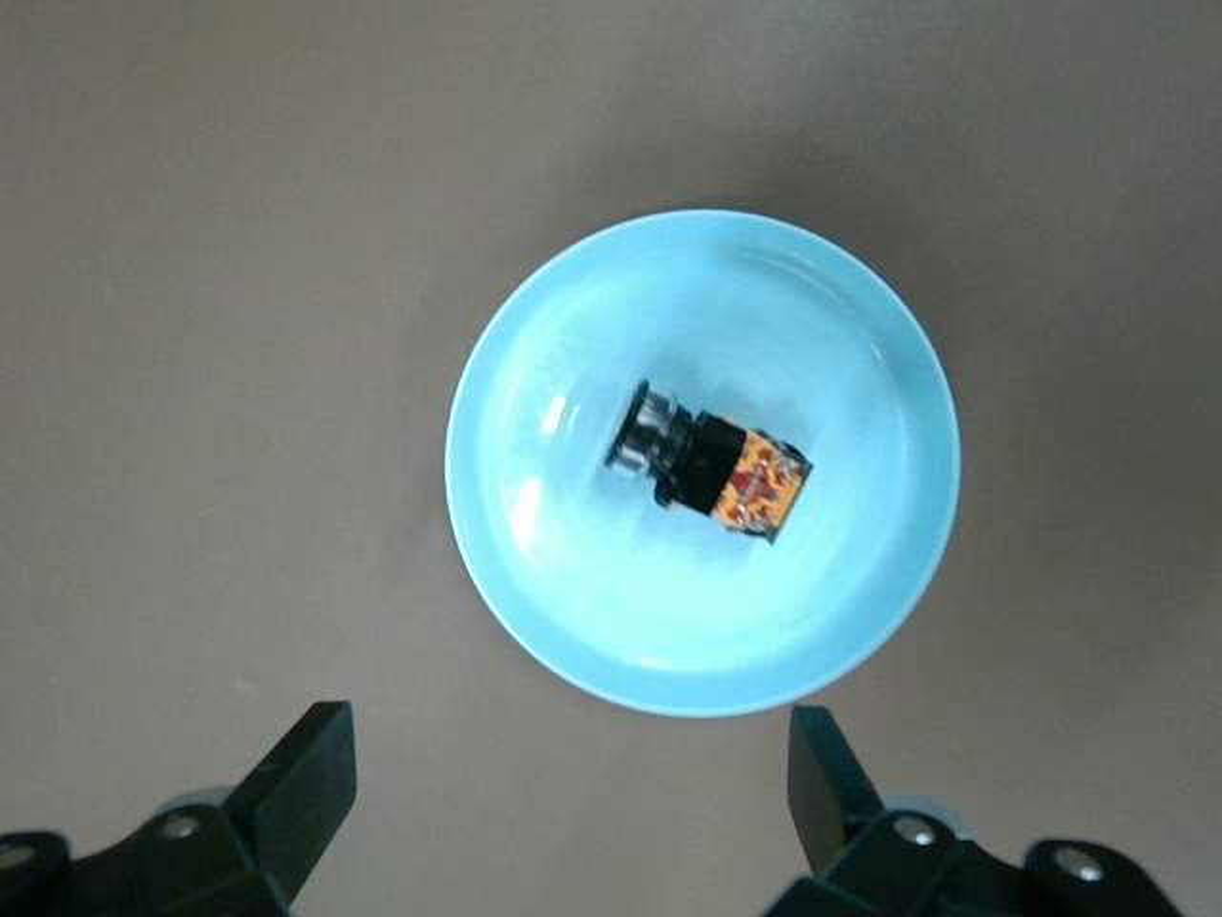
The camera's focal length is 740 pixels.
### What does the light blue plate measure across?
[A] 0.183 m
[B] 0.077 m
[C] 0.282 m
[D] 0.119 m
A

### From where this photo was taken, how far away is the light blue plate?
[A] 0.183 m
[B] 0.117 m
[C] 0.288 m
C

